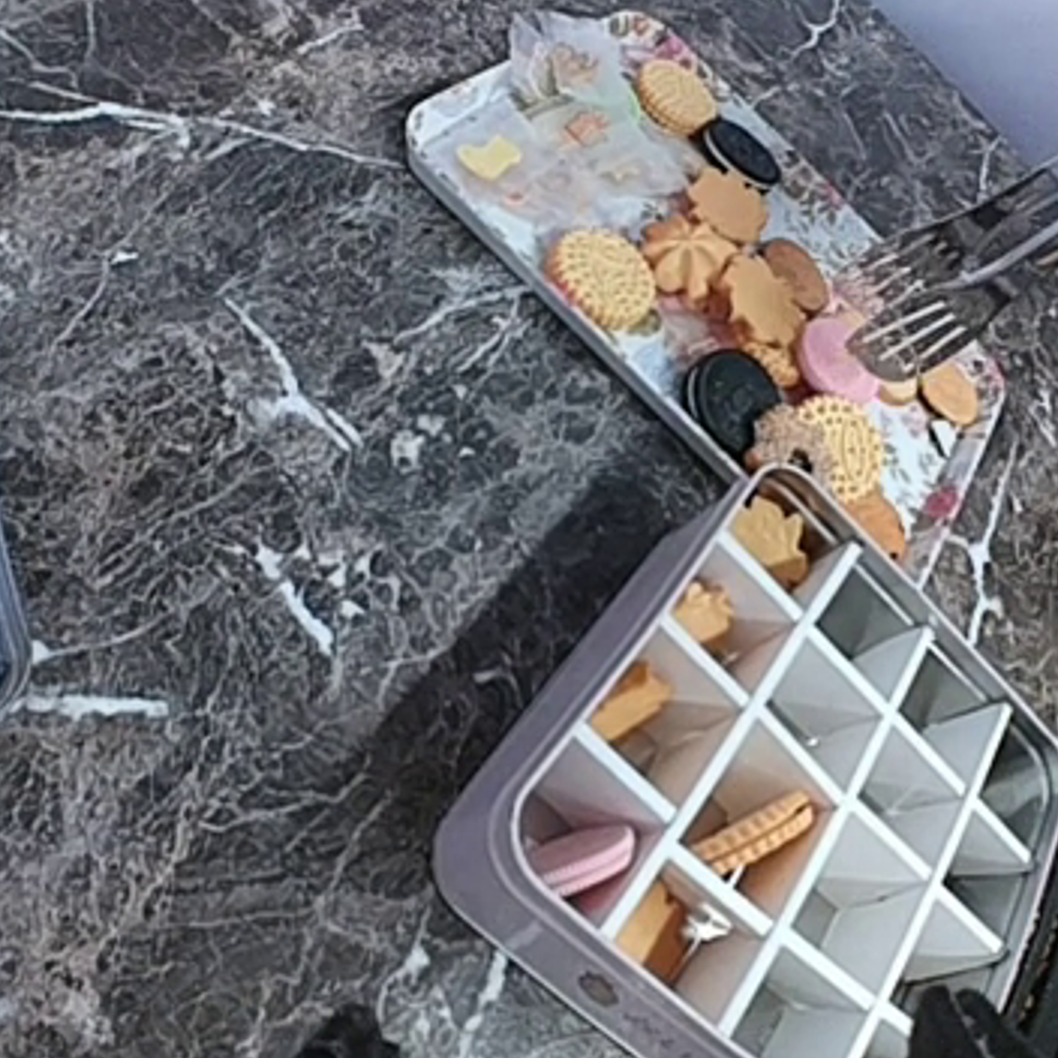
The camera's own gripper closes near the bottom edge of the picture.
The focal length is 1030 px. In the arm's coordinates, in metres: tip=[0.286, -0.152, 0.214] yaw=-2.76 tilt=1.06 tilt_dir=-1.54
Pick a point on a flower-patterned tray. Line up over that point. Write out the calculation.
Flower-patterned tray: pixel (936, 455)
Where the gripper would land: (262, 1038)
Error right in the image: about 0.288 m
Error up in the image: about 0.279 m
Image right, in the arm's axes = (cos(yaw), sin(yaw)) = (cos(-2.76), sin(-2.76)) = (-0.928, -0.372)
Image up, in the arm's axes = (-sin(yaw), cos(yaw)) = (0.372, -0.928)
Move = error right * image right + error up * image up = 0.288 * (-0.928, -0.372) + 0.279 * (0.372, -0.928) = (-0.163, -0.366) m
New position = tip + move = (0.286, -0.152) + (-0.163, -0.366) = (0.123, -0.518) m
Distance to move = sqrt((-0.163)^2 + (-0.366)^2) = 0.401 m
Lined up to begin with (within 0.02 m)? 0.401 >= 0.02, so no
